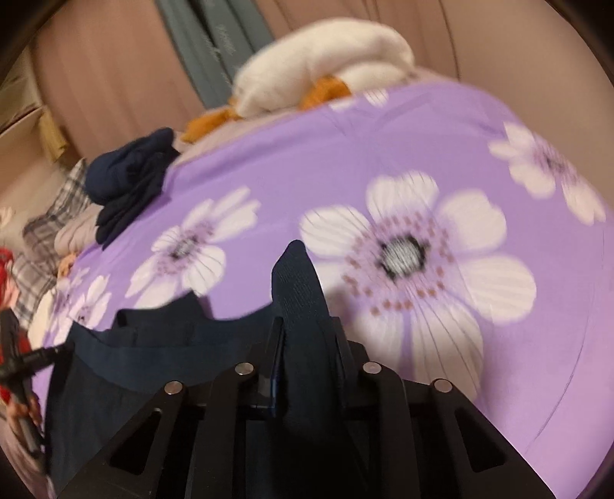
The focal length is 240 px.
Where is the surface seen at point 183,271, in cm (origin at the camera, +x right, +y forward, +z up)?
(-16.3, 28.6, -1.0)

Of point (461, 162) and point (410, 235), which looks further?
point (461, 162)

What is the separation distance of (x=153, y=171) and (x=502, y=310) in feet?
2.228

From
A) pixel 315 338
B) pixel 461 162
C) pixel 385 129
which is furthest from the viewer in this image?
pixel 385 129

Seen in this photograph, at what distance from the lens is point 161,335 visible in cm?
19.6

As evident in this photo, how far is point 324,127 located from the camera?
1.296ft

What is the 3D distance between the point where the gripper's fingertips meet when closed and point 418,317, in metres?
0.082

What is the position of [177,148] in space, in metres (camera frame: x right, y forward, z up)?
(-0.390, 0.582, 0.349)

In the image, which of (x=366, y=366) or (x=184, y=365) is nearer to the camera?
(x=366, y=366)

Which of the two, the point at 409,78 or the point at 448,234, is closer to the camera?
the point at 448,234

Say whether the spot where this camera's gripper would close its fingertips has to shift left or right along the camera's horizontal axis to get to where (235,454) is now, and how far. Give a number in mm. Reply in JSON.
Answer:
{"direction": "left", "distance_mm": 19}

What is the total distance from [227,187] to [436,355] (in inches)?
16.29

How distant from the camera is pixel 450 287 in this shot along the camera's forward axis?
0.508ft

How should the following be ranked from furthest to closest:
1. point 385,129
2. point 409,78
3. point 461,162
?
1. point 409,78
2. point 385,129
3. point 461,162

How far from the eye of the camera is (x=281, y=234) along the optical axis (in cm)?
26.5

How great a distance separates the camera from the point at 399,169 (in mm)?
273

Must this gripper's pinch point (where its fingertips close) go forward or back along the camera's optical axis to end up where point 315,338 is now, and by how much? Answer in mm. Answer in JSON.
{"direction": "back", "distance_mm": 26}

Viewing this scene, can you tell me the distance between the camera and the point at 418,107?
0.332 meters

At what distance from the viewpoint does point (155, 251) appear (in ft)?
1.170

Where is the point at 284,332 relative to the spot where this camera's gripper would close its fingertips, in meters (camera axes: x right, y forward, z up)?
(-0.011, -0.023, 0.004)

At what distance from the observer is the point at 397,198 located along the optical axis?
0.240m

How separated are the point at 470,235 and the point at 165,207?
56.7 centimetres

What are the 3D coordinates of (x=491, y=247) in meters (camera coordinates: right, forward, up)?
(0.161, 0.159, 0.014)

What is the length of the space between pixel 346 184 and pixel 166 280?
0.902 ft

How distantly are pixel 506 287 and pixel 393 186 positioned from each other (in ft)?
0.563

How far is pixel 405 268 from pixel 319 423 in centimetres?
14.0

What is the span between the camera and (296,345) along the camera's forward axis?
102 mm
